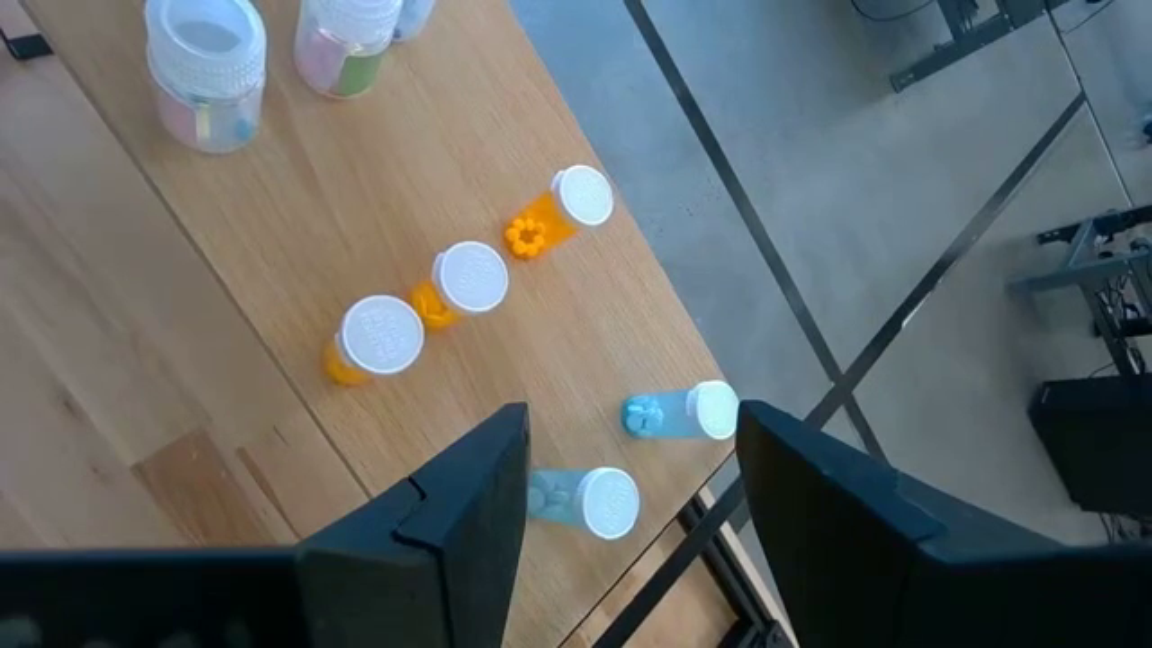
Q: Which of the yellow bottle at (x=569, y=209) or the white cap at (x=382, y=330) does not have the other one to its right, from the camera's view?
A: The yellow bottle
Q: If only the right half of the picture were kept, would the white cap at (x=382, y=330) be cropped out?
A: Yes
